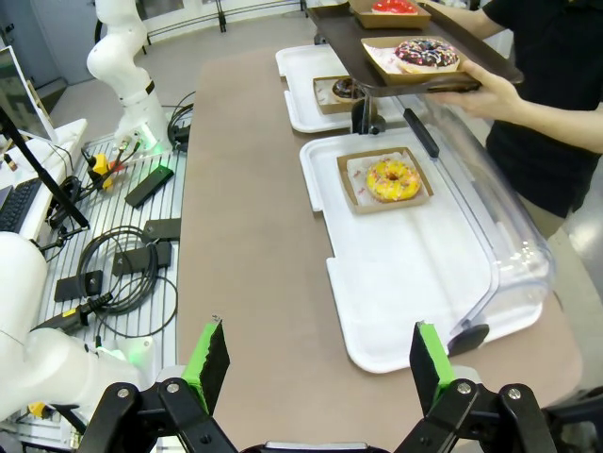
The yellow donut at column 392, row 181 is roughly 0.095 m across.
The keyboard at column 15, row 198 and the yellow donut at column 392, row 181 are 1.135 m apart.
The yellow donut at column 392, row 181 lies at roughly 0.576 m from the camera.
